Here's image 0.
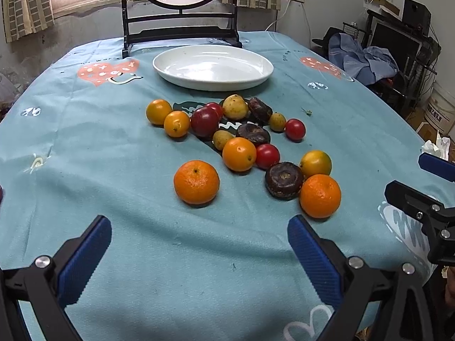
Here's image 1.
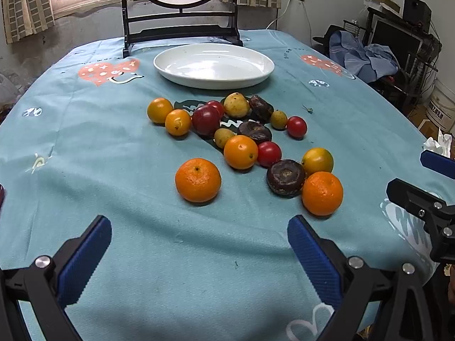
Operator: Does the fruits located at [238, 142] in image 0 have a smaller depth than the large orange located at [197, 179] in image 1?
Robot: No
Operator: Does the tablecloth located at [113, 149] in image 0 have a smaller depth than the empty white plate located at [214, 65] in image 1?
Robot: Yes
